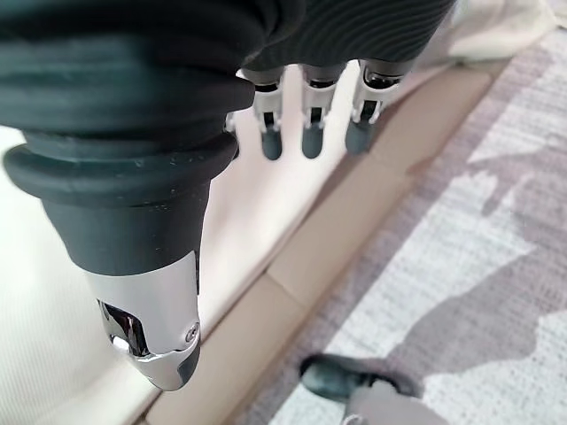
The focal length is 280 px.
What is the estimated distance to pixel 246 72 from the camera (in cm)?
11.9

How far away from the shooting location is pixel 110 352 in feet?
0.902

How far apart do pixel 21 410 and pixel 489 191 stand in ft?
2.716

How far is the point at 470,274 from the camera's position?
0.562 meters

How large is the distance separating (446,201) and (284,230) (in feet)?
1.521

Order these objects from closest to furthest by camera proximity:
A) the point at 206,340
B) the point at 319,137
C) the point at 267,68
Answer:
the point at 267,68
the point at 319,137
the point at 206,340

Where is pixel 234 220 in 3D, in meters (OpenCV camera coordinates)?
(-0.042, -0.007, 0.315)

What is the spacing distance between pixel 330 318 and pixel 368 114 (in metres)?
0.502

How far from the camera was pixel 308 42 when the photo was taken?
9.2cm

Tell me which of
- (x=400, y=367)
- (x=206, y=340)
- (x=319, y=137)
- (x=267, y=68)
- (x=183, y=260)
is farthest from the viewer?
(x=400, y=367)

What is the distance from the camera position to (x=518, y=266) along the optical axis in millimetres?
549

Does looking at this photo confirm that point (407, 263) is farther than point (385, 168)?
Yes

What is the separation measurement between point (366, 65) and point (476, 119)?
74.1 cm

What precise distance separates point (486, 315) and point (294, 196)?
0.458 meters

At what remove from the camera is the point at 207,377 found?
0.339 m

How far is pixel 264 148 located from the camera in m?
0.173

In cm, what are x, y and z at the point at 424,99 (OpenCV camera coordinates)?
(23.4, -19.3, 42.9)

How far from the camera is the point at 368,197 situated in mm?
399

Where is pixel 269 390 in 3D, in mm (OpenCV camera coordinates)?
(-3, 319, 542)

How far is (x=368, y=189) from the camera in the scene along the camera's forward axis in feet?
1.312

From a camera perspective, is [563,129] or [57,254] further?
[563,129]

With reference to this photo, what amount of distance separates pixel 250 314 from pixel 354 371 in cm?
29.0

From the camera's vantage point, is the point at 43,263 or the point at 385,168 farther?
the point at 385,168
